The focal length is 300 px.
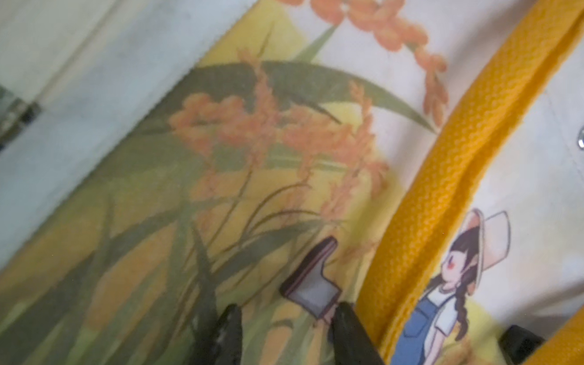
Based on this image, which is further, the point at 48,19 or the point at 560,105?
the point at 560,105

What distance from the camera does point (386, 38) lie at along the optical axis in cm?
8.9

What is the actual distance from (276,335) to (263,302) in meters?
0.012

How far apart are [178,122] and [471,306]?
0.148 meters

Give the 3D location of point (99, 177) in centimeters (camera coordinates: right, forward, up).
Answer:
(-4.9, 7.5, 0.1)

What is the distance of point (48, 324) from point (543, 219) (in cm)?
19.4

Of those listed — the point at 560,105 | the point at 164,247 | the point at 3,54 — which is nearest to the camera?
the point at 3,54

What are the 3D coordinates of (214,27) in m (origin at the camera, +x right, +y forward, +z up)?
(-0.020, 0.072, 0.037)

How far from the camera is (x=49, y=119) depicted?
0.223 ft

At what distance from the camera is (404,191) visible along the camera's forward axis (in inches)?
4.31

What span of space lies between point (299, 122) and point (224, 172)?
0.086 feet

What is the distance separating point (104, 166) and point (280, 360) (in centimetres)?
8.0

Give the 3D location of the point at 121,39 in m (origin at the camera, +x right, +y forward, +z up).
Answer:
(-0.042, 0.069, 0.033)

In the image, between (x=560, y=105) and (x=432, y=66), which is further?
(x=560, y=105)

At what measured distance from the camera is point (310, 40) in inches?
3.24

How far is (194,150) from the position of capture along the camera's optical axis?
8.2 centimetres

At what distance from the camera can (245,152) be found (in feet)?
0.285

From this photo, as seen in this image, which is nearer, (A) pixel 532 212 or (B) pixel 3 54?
(B) pixel 3 54

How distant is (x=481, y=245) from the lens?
13.6 centimetres

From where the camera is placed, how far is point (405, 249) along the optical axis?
100mm

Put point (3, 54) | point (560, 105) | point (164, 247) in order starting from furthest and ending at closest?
point (560, 105), point (164, 247), point (3, 54)

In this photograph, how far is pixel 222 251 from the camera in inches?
3.62

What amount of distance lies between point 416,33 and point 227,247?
8.6 centimetres
